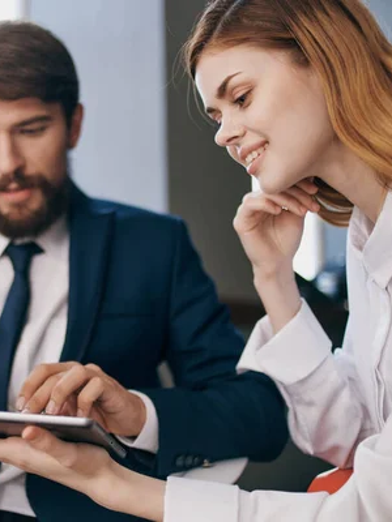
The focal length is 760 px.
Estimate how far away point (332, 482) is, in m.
1.264
